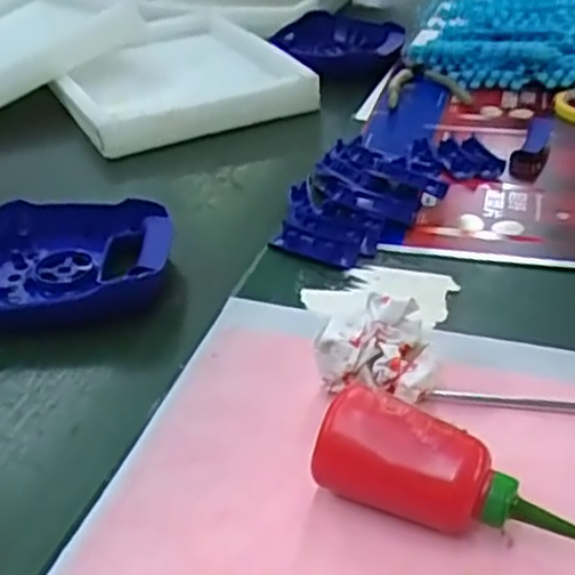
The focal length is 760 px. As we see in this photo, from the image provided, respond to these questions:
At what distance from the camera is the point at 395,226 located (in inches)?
28.28

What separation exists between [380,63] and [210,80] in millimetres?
254

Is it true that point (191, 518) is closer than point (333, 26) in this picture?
Yes

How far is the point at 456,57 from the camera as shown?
1.008 metres

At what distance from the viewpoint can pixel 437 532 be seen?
43.8 centimetres

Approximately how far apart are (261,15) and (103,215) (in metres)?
0.550

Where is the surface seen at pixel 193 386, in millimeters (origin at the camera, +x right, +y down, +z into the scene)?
(-69, 72, 556)

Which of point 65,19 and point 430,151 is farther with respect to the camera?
point 65,19

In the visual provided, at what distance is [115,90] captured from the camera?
1.120 meters

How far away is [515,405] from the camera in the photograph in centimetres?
52.3

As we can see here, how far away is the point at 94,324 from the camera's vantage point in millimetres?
636

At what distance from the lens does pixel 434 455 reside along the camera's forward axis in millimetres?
426

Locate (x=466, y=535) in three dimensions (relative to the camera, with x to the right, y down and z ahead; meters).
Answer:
(0.103, 0.143, 0.435)

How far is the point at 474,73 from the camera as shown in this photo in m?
0.990

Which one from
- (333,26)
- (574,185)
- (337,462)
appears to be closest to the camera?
(337,462)

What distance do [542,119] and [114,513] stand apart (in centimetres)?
66.3

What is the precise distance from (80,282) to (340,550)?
369 mm

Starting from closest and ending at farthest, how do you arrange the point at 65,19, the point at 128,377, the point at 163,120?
1. the point at 128,377
2. the point at 163,120
3. the point at 65,19

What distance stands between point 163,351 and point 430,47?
61.3cm

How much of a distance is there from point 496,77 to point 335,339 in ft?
1.969

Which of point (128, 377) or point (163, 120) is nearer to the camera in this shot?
point (128, 377)

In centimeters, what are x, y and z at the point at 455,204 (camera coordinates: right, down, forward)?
(16.7, -8.2, 76.0)

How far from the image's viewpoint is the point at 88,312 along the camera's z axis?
628 mm
